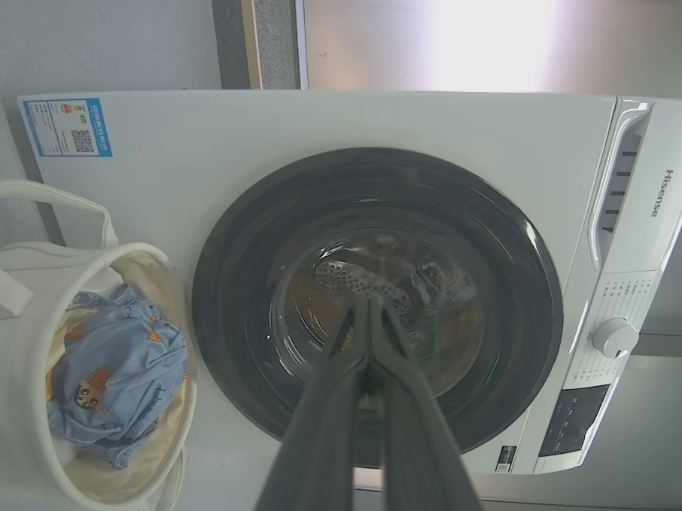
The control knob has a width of fifty-three millimetres.
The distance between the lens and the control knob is four hundred seventy-four millimetres.
